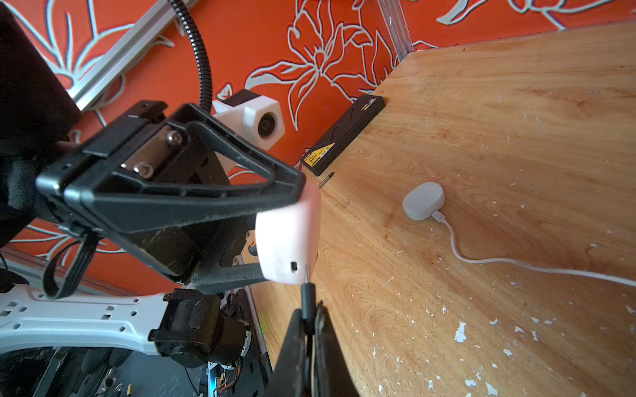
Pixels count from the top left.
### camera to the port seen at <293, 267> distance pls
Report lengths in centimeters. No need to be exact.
10 cm

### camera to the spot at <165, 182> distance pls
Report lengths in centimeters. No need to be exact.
10 cm

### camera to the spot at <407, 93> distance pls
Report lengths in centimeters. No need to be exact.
55 cm

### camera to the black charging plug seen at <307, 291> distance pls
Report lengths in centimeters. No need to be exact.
9 cm

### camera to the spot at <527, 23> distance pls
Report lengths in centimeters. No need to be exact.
43 cm

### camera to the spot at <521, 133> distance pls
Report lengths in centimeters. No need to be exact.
32 cm

